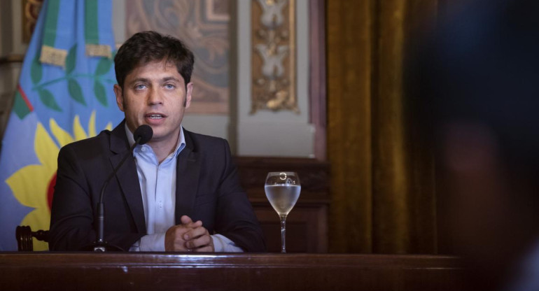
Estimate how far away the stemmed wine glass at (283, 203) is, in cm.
422.1
